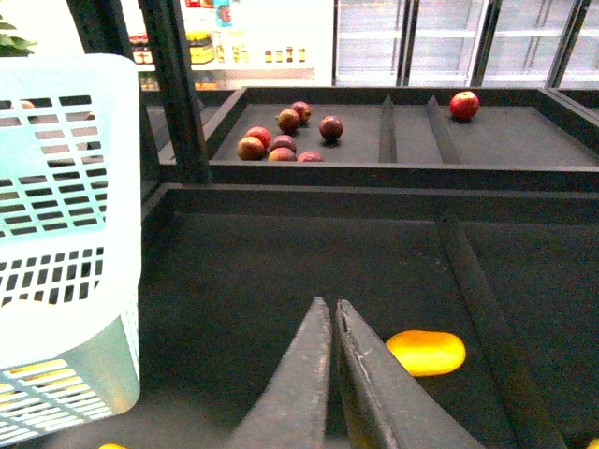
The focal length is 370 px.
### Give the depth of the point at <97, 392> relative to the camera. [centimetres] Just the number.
24.6

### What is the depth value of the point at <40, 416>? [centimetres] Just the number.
25.0

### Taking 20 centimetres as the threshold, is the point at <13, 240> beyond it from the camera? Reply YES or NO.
YES.

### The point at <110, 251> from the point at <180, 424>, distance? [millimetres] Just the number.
373

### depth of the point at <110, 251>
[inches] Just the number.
7.7

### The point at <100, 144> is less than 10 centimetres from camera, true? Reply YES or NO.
NO.

